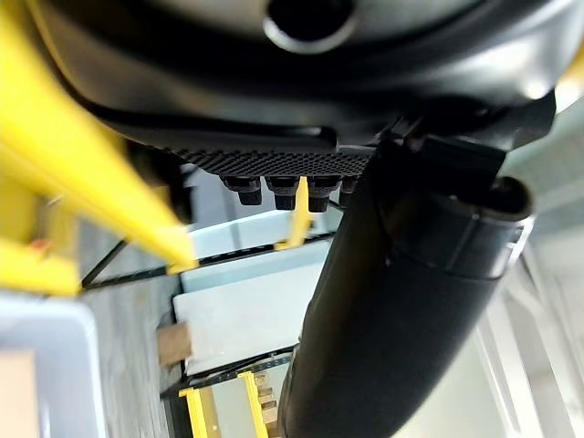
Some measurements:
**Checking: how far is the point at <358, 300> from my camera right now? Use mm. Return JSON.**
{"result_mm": 66}

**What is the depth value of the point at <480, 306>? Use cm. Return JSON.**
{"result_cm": 6.5}

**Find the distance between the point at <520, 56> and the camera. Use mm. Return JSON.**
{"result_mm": 48}

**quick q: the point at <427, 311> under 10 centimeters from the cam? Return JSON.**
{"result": true}

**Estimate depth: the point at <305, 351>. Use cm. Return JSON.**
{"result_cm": 9.0}

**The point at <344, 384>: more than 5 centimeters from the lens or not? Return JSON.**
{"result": true}

